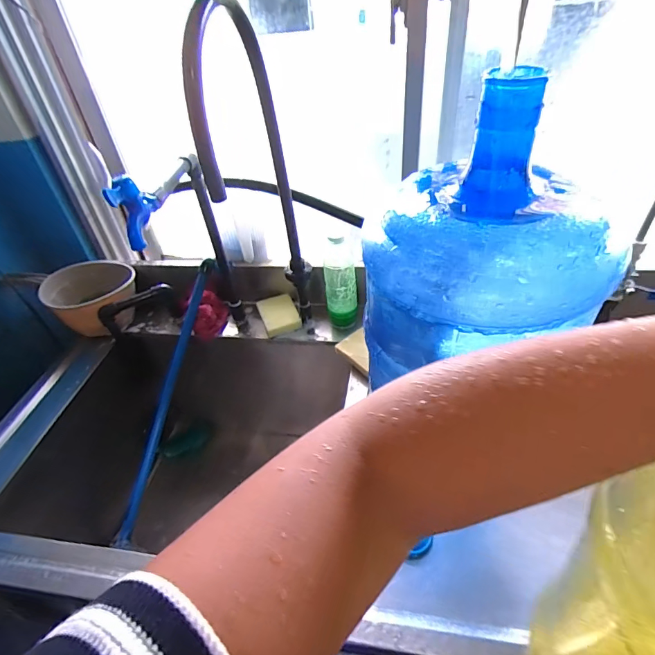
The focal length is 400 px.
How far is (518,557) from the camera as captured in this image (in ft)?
1.75

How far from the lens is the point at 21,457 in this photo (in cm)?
66.0

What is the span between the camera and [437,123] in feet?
2.37

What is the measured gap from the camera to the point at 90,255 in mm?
953

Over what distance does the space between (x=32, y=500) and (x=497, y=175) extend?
0.84m

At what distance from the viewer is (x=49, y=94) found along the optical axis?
768 mm

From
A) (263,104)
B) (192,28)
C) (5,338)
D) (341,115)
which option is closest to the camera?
(192,28)

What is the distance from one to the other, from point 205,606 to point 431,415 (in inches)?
4.43

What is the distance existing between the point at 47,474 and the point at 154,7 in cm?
95.0

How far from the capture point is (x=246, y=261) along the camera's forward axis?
833 mm

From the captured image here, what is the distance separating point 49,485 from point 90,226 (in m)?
0.54

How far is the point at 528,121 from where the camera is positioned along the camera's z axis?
0.34 meters

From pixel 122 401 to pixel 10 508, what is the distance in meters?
0.24

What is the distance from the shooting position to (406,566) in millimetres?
501

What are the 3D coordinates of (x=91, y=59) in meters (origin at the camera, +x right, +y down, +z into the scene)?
(-0.443, -0.503, 0.758)

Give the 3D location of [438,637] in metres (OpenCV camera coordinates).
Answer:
(0.122, 0.340, 0.444)

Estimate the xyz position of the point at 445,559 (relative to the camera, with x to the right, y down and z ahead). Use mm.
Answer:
(149, 292, 511)

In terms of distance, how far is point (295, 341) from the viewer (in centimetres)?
84.4

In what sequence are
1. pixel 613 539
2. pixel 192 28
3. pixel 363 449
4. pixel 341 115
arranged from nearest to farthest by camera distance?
pixel 363 449 < pixel 613 539 < pixel 192 28 < pixel 341 115

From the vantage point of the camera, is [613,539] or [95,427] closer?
[613,539]

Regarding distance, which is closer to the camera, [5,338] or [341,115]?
[341,115]

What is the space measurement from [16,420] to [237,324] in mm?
424

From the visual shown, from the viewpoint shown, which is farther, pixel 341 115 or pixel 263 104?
pixel 341 115
